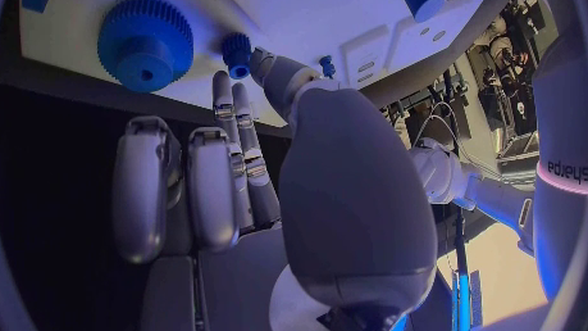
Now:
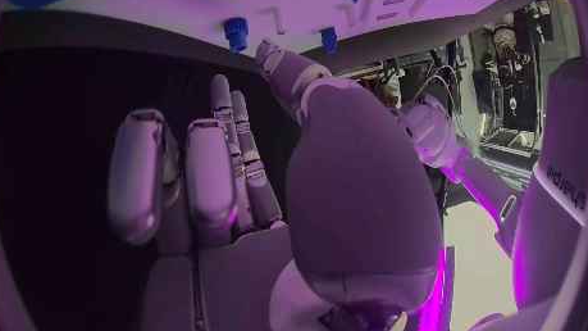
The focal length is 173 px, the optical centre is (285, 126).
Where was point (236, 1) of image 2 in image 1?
[253, 90]
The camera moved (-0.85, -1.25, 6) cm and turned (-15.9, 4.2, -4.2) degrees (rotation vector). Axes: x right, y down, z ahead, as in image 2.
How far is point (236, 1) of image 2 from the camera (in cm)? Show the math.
Match in image 1: (253, 90)
Lens distortion: too large to triangulate
Depth by eye ≈ 11.7 cm
